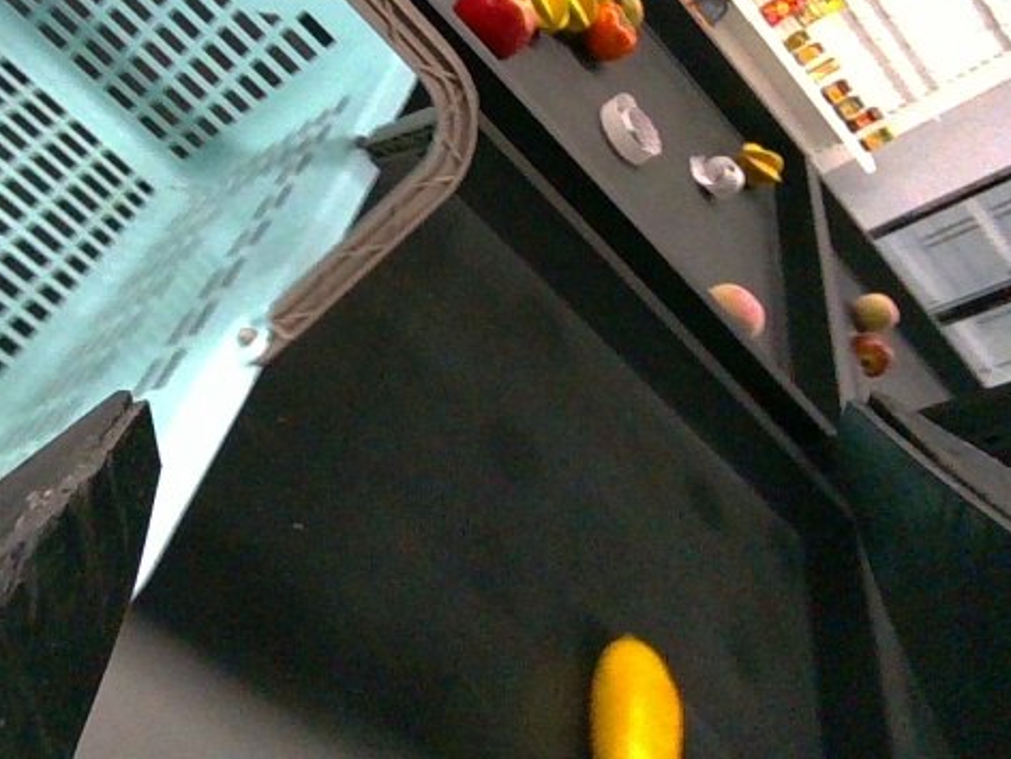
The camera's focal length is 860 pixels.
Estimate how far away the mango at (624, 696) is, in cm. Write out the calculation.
Actual span ≈ 6.9 cm
Endpoints: (590, 696), (680, 696)
Span in the image = 680 - 590 = 90 px
Depth = focal length · actual span / span in the image = 860 · 6.9 / 90 = 65.9 cm
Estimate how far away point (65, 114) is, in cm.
54.1
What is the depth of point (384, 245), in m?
0.301
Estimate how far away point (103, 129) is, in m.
0.552
